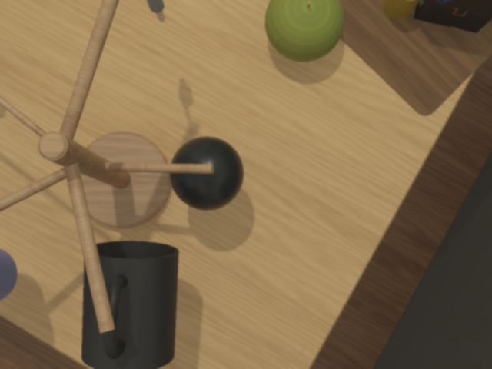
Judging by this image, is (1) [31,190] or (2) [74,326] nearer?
(1) [31,190]

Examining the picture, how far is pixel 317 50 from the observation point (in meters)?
0.570

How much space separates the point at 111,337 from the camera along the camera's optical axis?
41.5 centimetres

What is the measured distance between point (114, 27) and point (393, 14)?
296 millimetres

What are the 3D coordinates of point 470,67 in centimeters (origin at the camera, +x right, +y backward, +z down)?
(23.8, -62.1, -12.4)

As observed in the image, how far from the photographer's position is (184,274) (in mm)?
602

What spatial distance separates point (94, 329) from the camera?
45.7 cm

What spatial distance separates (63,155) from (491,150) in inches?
50.83

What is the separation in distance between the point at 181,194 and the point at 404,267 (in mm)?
1039

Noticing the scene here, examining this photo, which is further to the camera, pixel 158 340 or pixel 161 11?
pixel 161 11

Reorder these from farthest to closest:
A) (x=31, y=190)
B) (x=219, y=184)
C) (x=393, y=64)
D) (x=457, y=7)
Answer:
(x=393, y=64), (x=457, y=7), (x=219, y=184), (x=31, y=190)

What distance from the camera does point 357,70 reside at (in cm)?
62.3

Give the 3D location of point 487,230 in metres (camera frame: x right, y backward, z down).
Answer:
(0.491, -1.189, 0.093)

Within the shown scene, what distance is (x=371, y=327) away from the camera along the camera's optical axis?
141.3 centimetres

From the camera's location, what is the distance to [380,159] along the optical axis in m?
0.613

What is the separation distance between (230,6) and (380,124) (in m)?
0.204

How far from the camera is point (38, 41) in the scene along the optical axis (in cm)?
62.6

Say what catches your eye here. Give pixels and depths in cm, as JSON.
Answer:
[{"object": "mug", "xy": [136, 307], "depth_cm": 45.0}]
